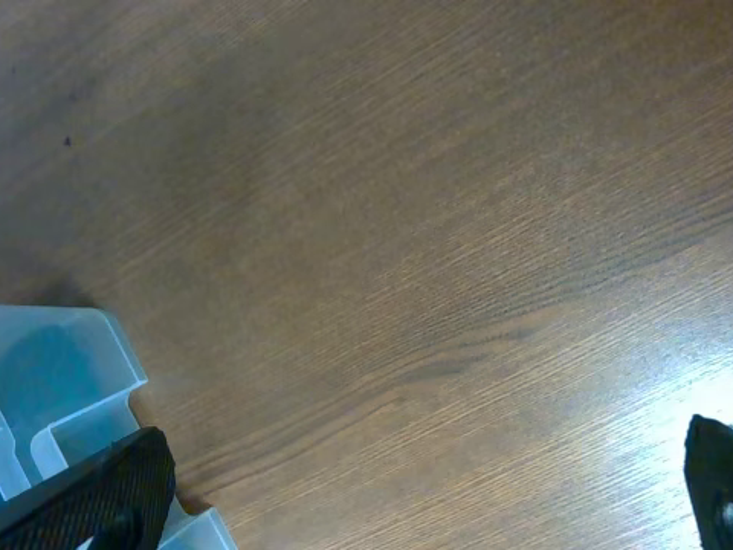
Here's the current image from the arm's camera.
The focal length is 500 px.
Tell me the distance from the viewpoint to pixel [510, 49]. [inches] roughly 12.6 in
Is pixel [544, 196] nearer than 16 in to the camera or not? Write 1 for yes and 0 for no. 1
Tell me if pixel [391, 92] is beyond 20 in from the camera. Write 1 for yes and 0 for no. 0
How far do you reckon pixel [510, 49] is from pixel [109, 289] in inches? roughly 13.1 in
